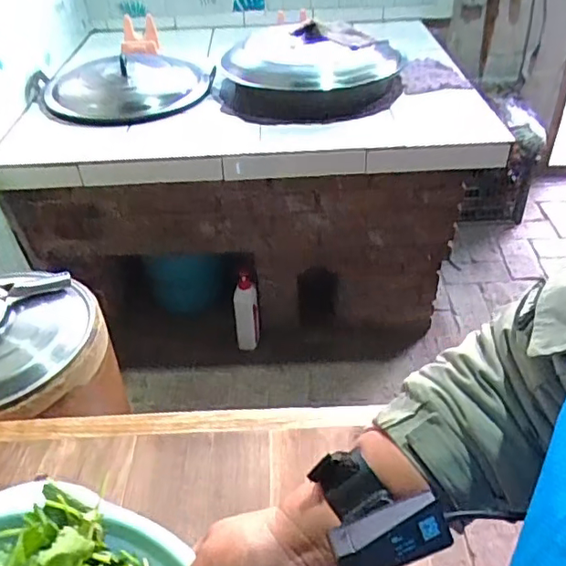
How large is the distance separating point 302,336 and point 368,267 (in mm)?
334

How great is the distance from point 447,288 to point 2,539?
5.867 ft

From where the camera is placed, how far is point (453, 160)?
1.352 metres

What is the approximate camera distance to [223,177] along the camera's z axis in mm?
1353

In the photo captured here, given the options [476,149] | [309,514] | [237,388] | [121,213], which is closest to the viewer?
[309,514]

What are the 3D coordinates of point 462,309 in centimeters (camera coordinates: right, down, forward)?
(58.6, 8.8, 184.4)

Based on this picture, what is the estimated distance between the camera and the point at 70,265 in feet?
5.317

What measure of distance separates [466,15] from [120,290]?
1745 millimetres

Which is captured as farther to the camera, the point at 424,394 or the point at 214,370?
the point at 214,370

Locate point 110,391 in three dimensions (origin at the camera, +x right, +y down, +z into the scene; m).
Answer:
(-0.299, 0.187, 0.975)

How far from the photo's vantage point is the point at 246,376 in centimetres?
165.1

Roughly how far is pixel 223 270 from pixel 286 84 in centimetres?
57.4

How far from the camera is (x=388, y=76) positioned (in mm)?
1540

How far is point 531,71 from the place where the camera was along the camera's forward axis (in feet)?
7.592

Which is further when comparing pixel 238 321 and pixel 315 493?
pixel 238 321

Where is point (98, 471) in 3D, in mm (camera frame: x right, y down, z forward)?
(-231, 236, 706)

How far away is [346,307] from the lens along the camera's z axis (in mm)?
1735

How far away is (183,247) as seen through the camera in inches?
62.46

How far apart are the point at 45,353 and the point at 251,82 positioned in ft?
2.721

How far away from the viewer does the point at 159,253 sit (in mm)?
1607

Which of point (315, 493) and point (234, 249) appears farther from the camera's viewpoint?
point (234, 249)

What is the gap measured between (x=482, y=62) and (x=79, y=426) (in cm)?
227.5

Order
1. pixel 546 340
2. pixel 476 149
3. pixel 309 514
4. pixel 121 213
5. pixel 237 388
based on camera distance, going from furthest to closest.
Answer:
pixel 237 388 → pixel 121 213 → pixel 476 149 → pixel 309 514 → pixel 546 340
